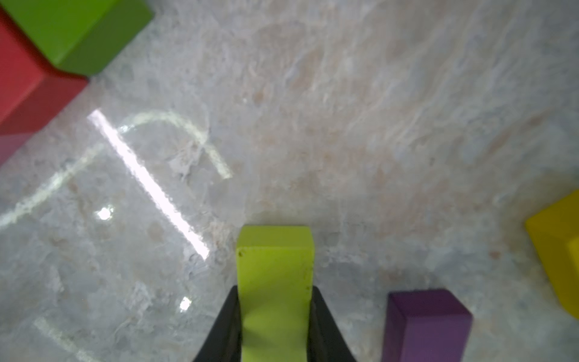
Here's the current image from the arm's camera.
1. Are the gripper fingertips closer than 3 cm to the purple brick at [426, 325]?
nope
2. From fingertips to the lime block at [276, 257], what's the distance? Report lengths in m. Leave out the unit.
0.030
